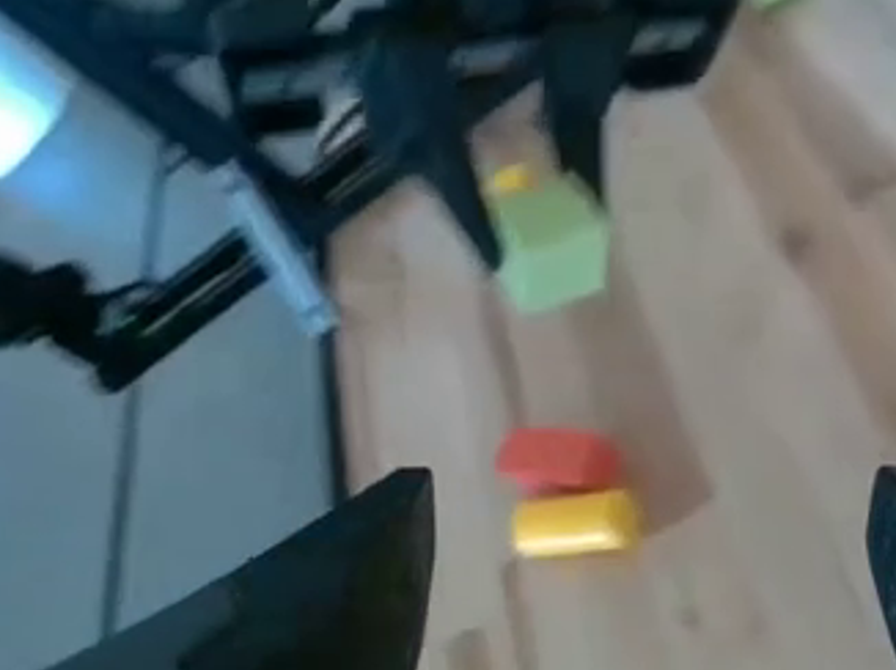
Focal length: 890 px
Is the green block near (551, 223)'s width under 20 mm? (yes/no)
No.
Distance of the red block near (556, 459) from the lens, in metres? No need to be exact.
0.48 m.
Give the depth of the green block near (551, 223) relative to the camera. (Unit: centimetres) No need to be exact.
29 cm.
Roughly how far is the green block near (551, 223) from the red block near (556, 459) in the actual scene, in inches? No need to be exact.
9 in.
